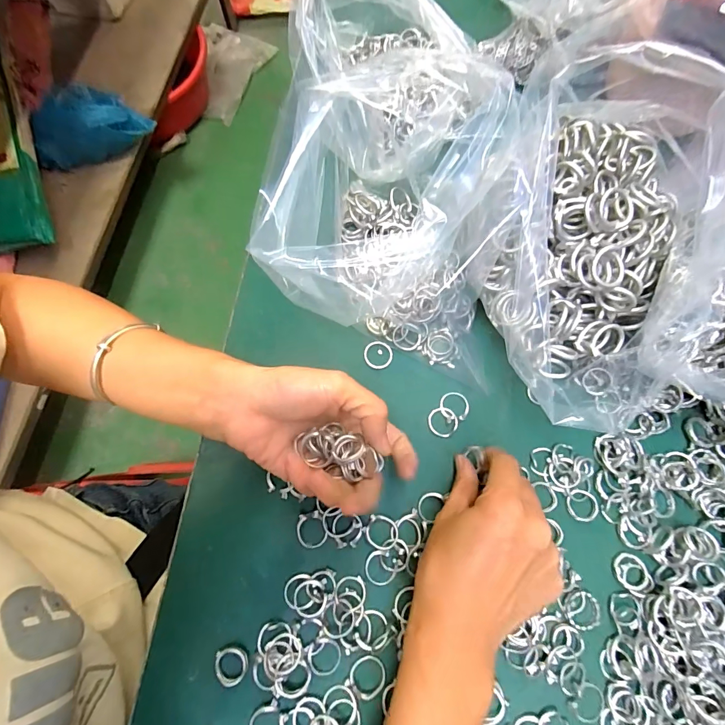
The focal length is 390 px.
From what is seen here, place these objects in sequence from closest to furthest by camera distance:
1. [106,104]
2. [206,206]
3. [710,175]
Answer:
[710,175] → [106,104] → [206,206]

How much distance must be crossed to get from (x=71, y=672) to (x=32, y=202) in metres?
1.040

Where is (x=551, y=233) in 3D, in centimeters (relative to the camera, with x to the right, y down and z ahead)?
(12.5, -8.6, 26.1)

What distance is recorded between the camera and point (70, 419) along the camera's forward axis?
3.148 ft

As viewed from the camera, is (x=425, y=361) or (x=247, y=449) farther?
(x=425, y=361)

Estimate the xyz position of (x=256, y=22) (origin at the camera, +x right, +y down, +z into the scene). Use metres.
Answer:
(-0.369, -1.189, 1.380)

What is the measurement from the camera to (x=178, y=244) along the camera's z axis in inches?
46.46

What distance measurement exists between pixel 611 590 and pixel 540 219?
256 millimetres

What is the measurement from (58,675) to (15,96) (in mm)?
1126

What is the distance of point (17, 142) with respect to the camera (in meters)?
0.869

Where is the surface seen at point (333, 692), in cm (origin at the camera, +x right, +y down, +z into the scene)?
(-1.8, 20.6, 24.7)

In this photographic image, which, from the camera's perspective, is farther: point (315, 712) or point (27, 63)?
point (27, 63)

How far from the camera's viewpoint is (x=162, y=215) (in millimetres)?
1173

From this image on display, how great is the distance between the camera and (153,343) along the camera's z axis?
255 mm

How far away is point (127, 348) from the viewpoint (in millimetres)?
255

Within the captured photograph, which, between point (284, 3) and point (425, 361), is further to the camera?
point (284, 3)

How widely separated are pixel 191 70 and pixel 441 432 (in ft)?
4.177

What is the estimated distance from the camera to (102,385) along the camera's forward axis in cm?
25.6

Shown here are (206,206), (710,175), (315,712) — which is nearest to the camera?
(710,175)

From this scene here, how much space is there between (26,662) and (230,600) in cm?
11.1

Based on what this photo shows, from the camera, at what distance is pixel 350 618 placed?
0.256 m

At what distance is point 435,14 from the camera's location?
29.3cm

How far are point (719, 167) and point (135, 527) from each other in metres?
0.459
